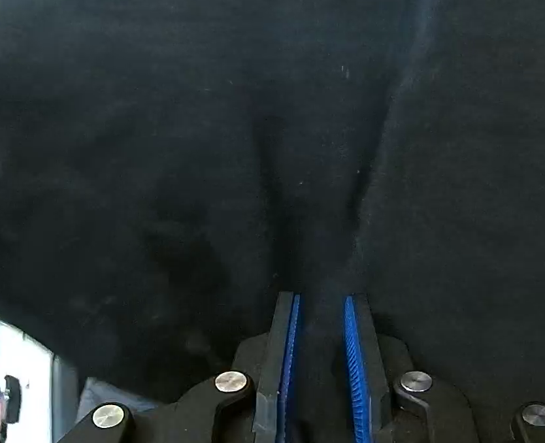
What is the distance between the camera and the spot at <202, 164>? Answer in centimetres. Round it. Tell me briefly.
About 14 cm from the camera.
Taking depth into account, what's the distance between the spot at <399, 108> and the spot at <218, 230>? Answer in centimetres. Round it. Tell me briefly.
Around 8 cm, point to point.
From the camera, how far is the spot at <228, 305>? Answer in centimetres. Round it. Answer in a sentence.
The depth is 13 cm.
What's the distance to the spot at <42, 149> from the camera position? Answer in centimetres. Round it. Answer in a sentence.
The depth is 14 cm.
